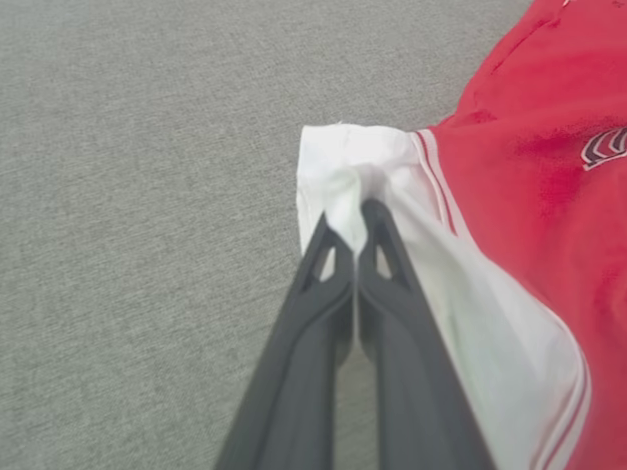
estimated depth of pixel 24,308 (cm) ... 21
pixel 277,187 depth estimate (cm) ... 24
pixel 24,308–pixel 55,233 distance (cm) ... 3
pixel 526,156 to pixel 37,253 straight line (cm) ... 22
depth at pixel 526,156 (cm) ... 23
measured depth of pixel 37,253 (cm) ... 22
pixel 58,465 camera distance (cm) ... 18
